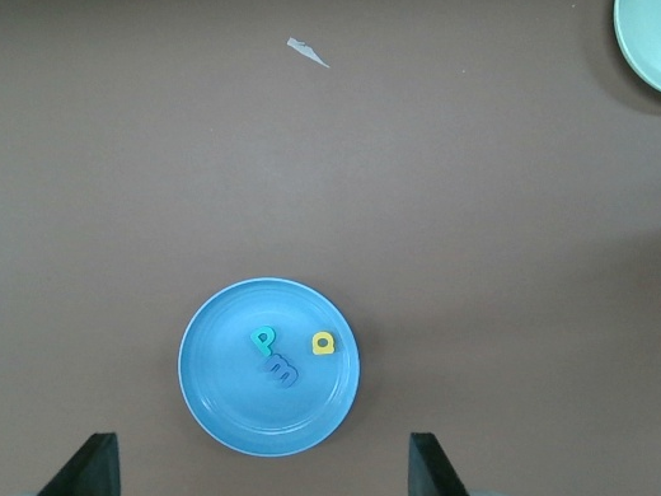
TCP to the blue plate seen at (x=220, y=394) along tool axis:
38.2 centimetres
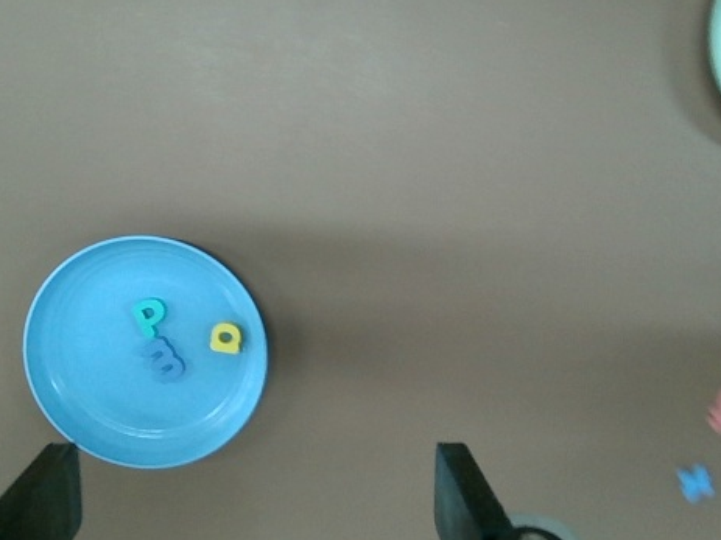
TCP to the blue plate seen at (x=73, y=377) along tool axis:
33.6 centimetres
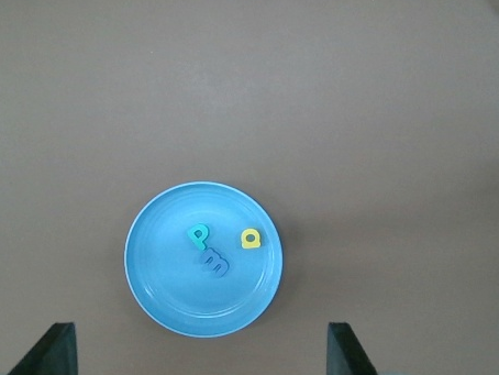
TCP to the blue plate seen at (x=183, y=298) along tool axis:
37.7 centimetres
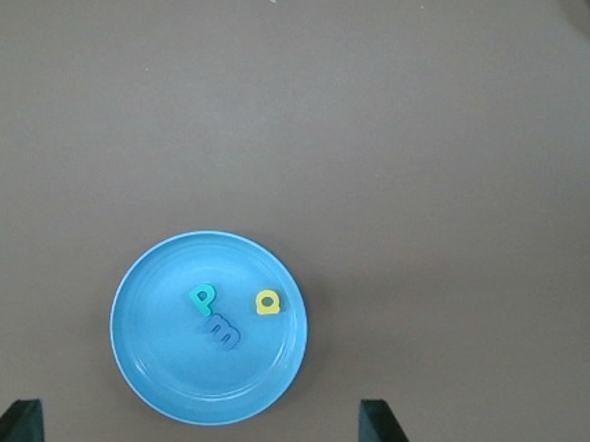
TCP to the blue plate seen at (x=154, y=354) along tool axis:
38.2 centimetres
